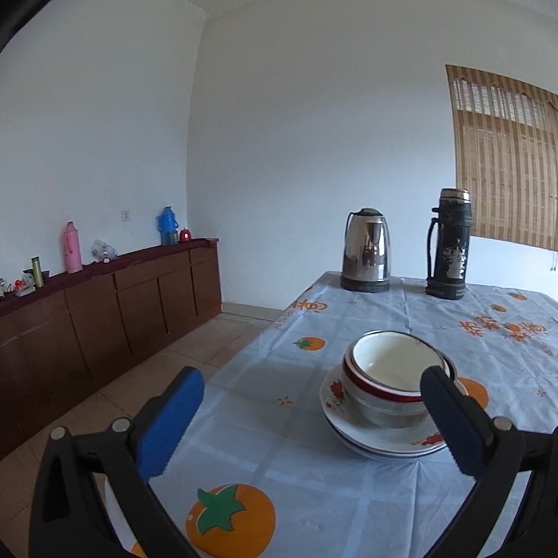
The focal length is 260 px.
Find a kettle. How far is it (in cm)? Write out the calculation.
Location: (367, 237)
Edges: (344, 248), (389, 251)
Size in pixels = √((389 - 344)² + (251 - 248)²) = 45 px
Physical size ≈ 14.1 cm
Distance from the camera = focal length · physical size / size in pixels = 260 · 14.1 / 45 = 81.5 cm
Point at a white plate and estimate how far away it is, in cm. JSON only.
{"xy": [417, 440], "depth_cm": 21.0}
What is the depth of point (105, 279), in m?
1.348
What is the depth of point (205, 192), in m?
2.401
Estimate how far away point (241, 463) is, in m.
0.222
